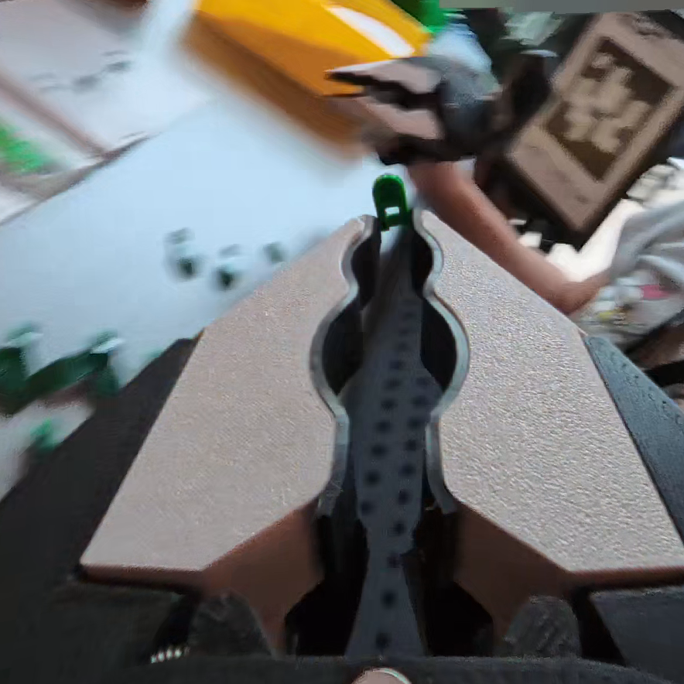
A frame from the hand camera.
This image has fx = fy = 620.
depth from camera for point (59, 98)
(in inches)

19.5 inches

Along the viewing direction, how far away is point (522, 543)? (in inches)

2.7 inches

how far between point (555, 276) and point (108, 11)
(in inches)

21.4 inches

